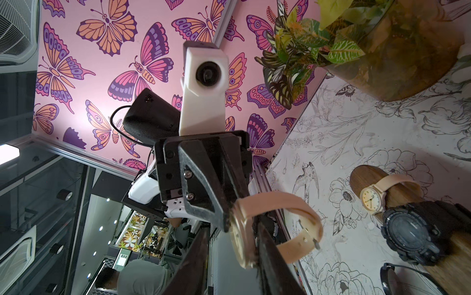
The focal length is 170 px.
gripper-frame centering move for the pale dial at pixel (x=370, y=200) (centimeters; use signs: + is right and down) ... (19.3, 8.1)
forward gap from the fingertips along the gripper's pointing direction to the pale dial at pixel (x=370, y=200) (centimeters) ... 11.4
